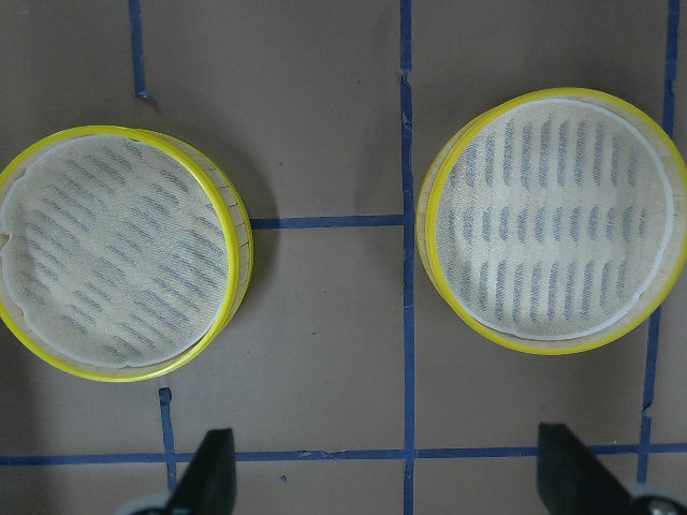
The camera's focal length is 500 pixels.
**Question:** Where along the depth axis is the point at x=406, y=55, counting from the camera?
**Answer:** 44.9 centimetres

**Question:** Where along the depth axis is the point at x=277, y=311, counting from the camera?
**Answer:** 48.8 centimetres

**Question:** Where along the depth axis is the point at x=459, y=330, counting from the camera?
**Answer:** 49.1 centimetres

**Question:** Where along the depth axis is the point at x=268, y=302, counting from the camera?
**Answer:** 48.6 centimetres

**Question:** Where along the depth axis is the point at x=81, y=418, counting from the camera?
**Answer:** 51.0 centimetres

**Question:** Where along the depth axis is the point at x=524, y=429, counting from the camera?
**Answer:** 50.5 centimetres

